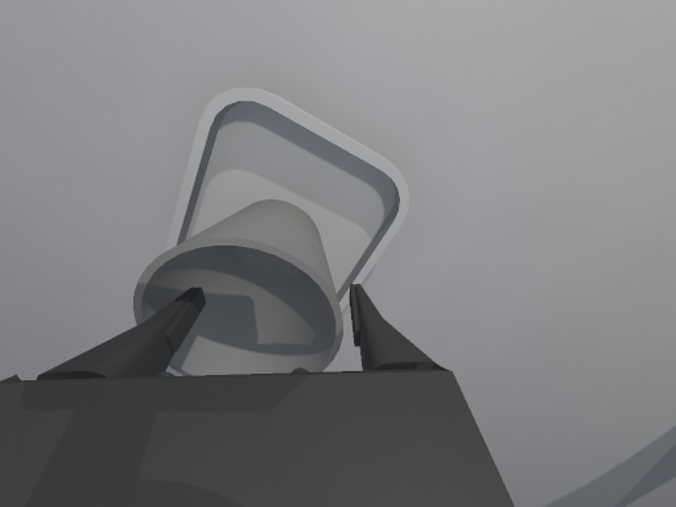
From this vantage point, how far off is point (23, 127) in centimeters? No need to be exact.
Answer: 15cm
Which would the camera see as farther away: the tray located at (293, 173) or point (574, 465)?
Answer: point (574, 465)
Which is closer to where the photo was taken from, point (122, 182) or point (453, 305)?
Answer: point (122, 182)
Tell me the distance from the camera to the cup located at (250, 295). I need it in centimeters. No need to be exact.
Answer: 18cm
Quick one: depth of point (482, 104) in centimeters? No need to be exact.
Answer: 15cm
